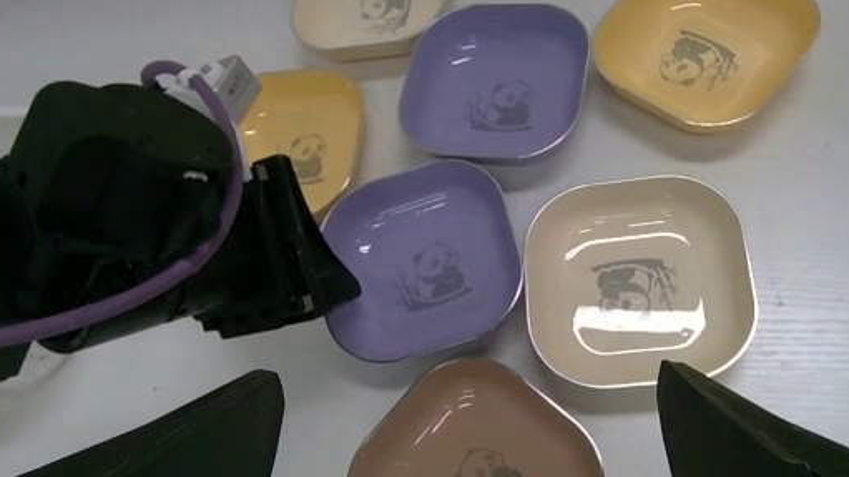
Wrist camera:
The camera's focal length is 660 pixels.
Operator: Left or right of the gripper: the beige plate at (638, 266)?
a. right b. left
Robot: a. right
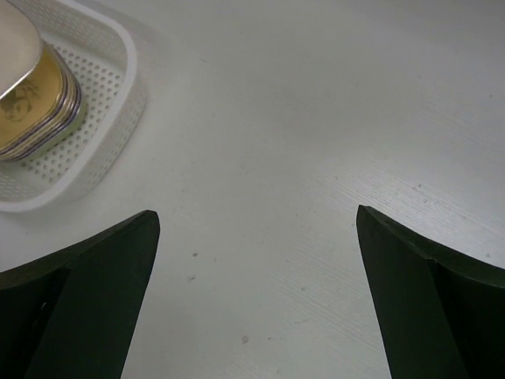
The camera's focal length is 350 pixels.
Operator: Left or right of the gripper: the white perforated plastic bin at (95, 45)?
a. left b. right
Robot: a. left
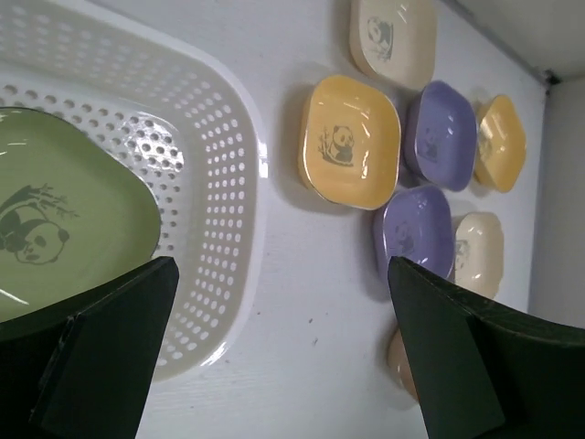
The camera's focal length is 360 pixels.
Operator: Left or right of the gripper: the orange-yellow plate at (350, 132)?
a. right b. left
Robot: a. right
